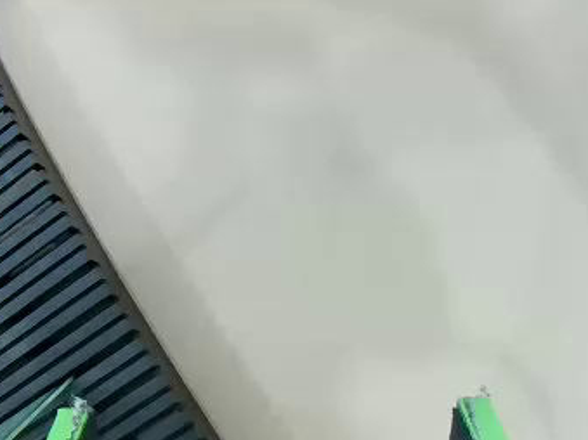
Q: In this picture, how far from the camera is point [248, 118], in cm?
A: Around 25.6 cm.
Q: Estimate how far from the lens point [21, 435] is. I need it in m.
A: Point [21, 435] sits about 0.219 m away.
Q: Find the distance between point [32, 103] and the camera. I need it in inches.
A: Around 10.4 in.
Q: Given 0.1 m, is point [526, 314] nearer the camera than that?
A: No.
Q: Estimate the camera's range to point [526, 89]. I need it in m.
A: Roughly 0.250 m.
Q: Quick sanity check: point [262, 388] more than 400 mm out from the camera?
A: No.
